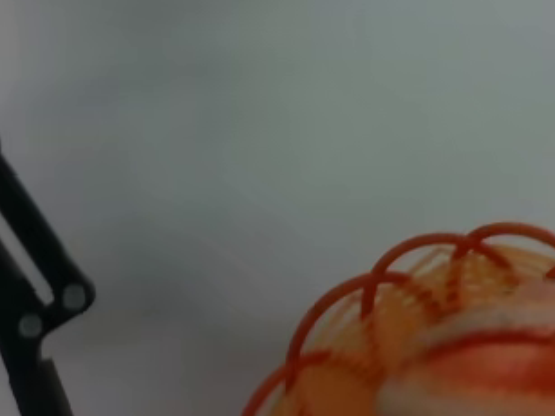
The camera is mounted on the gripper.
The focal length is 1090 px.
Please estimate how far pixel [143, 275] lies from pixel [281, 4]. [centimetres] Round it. 11 cm.
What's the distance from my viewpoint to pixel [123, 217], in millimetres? 348 mm.
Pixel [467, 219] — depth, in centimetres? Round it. 34 cm.
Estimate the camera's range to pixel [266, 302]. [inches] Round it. 13 in.
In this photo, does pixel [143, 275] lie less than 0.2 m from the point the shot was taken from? No.
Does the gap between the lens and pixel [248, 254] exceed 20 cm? Yes.
